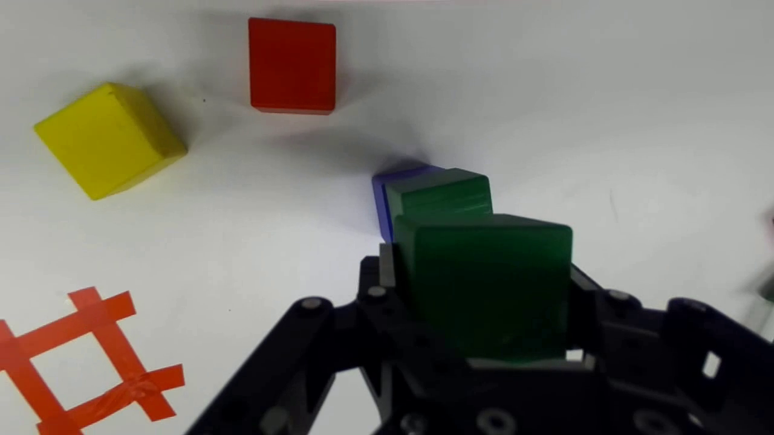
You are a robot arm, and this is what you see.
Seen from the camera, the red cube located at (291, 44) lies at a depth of 9 in.
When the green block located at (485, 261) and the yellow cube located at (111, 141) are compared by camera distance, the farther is the yellow cube.
